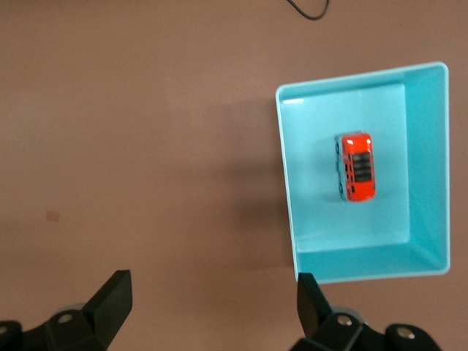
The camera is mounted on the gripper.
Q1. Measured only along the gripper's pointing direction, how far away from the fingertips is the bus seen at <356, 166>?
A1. 30.8 centimeters.

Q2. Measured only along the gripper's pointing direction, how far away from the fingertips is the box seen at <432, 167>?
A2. 29.2 centimeters.

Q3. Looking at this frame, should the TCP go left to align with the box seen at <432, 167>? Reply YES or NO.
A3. NO.

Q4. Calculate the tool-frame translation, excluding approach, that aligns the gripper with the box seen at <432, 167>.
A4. Right 33.1 centimeters and up 4.0 centimeters.

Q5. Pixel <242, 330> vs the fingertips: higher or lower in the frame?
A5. Lower.

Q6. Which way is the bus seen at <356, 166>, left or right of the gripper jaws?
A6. Right.

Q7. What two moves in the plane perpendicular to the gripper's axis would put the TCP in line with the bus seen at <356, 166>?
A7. Right 21.3 centimeters and up 4.1 centimeters.

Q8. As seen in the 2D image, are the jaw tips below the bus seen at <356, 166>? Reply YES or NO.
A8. YES.

